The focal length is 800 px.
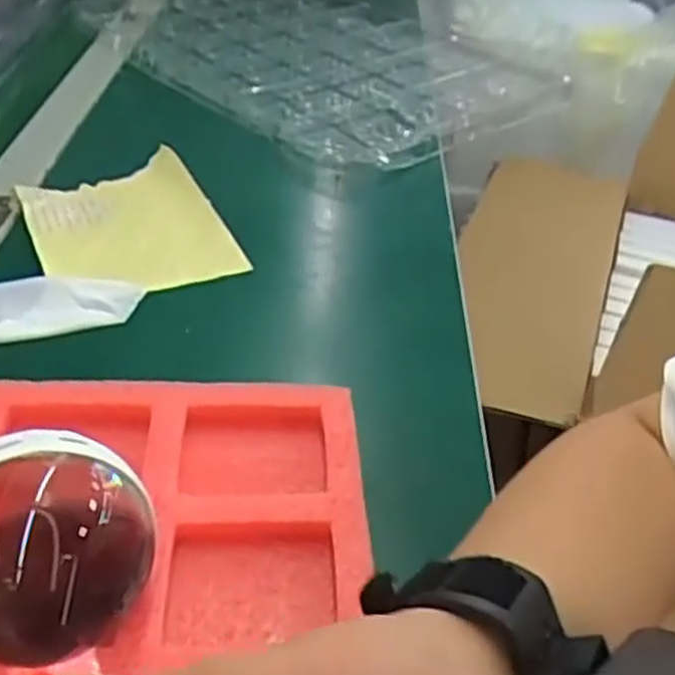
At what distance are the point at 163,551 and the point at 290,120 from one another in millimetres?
454

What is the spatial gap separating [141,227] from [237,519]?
27.1cm

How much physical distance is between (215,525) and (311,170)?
0.385 meters

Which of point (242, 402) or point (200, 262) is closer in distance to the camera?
point (242, 402)

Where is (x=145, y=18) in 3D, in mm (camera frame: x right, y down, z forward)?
(-210, -348, 877)

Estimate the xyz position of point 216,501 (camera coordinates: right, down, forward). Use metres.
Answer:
(-0.050, 0.068, 0.326)

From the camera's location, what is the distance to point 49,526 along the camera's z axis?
0.256 meters

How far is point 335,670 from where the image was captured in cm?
16.2

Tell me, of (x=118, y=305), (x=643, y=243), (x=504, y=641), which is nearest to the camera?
(x=504, y=641)

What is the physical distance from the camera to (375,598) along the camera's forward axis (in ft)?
0.768

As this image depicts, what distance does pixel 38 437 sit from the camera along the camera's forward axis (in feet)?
0.870

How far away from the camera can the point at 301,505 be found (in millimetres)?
327

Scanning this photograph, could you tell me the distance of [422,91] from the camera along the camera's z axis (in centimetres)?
74.5

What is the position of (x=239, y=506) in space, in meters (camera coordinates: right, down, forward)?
(-0.040, 0.070, 0.324)

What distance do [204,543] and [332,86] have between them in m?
0.546

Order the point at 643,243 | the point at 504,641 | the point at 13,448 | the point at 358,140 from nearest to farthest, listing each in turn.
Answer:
the point at 504,641 < the point at 13,448 < the point at 358,140 < the point at 643,243

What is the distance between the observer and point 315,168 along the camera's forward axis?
64.0cm

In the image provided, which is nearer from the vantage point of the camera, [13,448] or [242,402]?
[13,448]

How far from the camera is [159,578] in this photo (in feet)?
0.988

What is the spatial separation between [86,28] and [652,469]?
72.5cm

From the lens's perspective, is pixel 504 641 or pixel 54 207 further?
pixel 54 207

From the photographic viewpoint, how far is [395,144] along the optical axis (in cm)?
65.4

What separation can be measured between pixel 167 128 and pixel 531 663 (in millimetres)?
595
